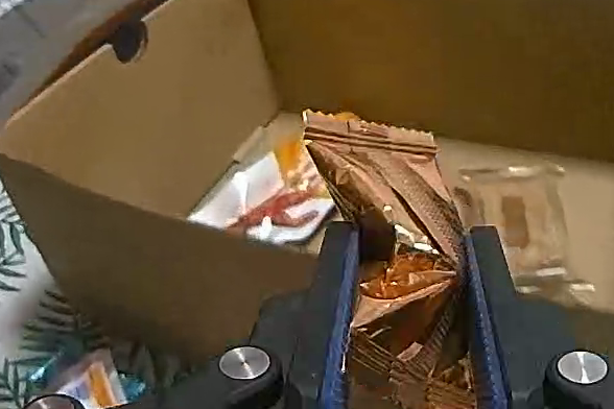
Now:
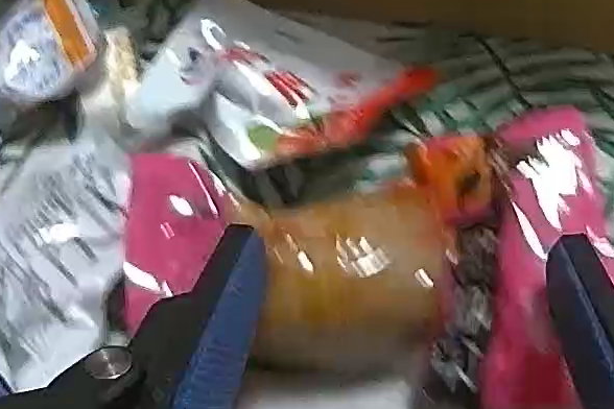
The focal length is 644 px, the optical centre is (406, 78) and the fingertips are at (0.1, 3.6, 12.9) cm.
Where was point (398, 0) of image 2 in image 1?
[376, 404]
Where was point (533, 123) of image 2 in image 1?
out of view
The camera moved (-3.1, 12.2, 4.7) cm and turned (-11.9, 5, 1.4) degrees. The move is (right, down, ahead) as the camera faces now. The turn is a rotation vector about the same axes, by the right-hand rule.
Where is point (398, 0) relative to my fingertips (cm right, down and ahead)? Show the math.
Same point in image 1: (376, 404)
Lens distortion: too large to triangulate
Depth by eye ≈ 22.9 cm
Right of the camera = (x - centre x) * depth / focal length = (398 - 406) * 22.9 / 644 = -0.3 cm
Down from the camera = (y - centre y) * depth / focal length = (0 - 78) * 22.9 / 644 = -2.8 cm
From the fingertips = (right, down, depth) - fingertips = (-0.3, -2.8, 22.9) - (0.1, 3.6, 12.9) = (-0.4, -6.4, 10.0) cm
Between the fingers? no
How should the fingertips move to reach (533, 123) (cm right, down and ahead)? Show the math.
Same point in image 1: out of view, so can't triangulate
Depth by eye ≈ 15.2 cm
Right of the camera = (x - centre x) * depth / focal length = (533 - 406) * 15.2 / 644 = 3.0 cm
Down from the camera = (y - centre y) * depth / focal length = (123 - 78) * 15.2 / 644 = 1.1 cm
From the fingertips = (right, down, depth) - fingertips = (3.0, 1.1, 15.2) - (0.1, 3.6, 12.9) = (2.9, -2.5, 2.3) cm
Between the fingers? no
